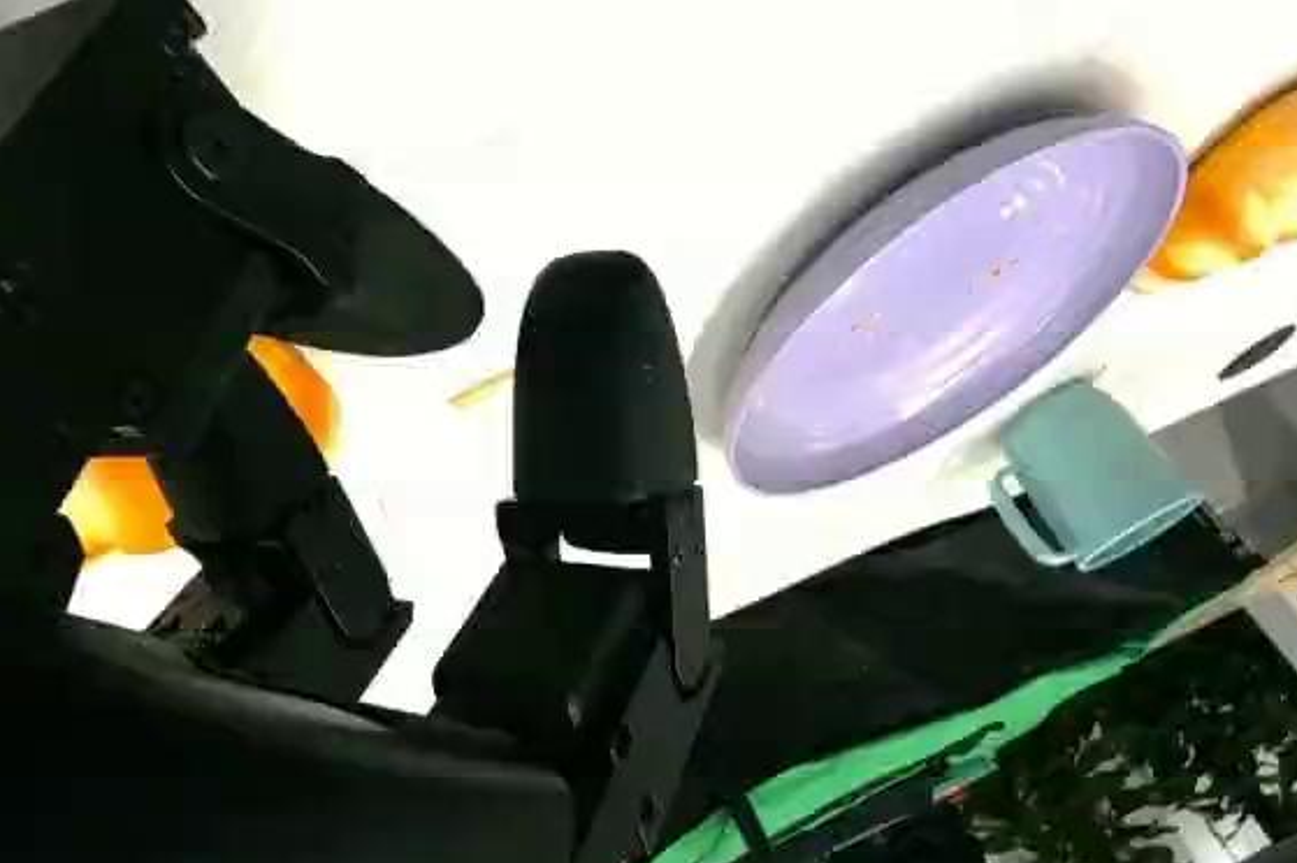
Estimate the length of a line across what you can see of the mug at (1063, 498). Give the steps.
Real size ≈ 9.1 cm
Edges: (1018, 539), (1142, 430)
Size in pixels = √((1142 - 1018)² + (539 - 430)²) = 165 px
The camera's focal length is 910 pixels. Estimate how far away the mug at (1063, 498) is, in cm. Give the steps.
Depth = focal length · real size / size in pixels = 910 · 9.1 / 165 = 50.2 cm
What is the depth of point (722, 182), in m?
0.260
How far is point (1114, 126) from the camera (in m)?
0.282
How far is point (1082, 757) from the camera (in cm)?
400.4
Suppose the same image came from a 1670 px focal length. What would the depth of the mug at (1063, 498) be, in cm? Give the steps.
Depth = focal length · real size / size in pixels = 1670 · 9.1 / 165 = 92.1 cm
